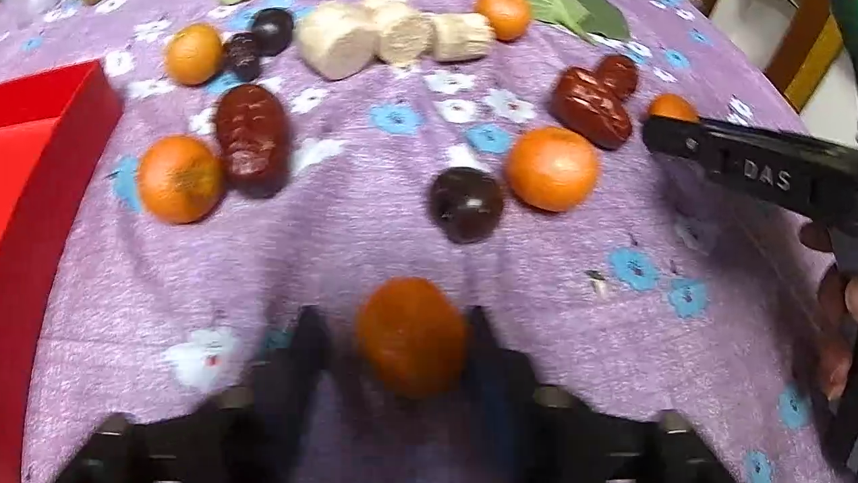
<question>Give a pixel on a small round orange tangerine, and its distance along the optical axis in cm.</question>
<answer>(x=412, y=345), 10.1 cm</answer>
<question>Point to a bright orange tangerine, then give the depth in cm.</question>
<answer>(x=552, y=166), 14.2 cm</answer>
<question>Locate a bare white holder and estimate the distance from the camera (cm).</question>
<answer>no bare white holder visible</answer>
<question>Give a pixel on a wrinkled dark red date, and its distance along the optical axis in cm.</question>
<answer>(x=250, y=139), 14.2 cm</answer>
<question>Please work out how wide the dark purple plum at (x=466, y=204) is.</question>
<answer>around 2.7 cm</answer>
